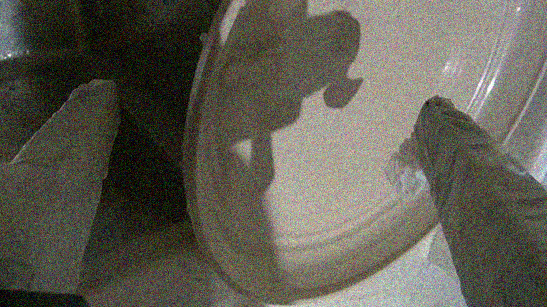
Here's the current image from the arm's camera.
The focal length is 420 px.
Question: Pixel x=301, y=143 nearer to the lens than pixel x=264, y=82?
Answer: no

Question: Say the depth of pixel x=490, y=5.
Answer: about 19.2 centimeters

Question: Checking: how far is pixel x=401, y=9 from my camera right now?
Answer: about 17.8 centimeters

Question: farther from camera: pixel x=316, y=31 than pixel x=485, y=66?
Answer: no

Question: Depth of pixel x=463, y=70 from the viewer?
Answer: about 20.7 centimeters

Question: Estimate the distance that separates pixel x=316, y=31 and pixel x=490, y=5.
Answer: about 9.0 centimeters

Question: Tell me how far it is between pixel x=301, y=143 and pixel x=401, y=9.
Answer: about 7.1 centimeters

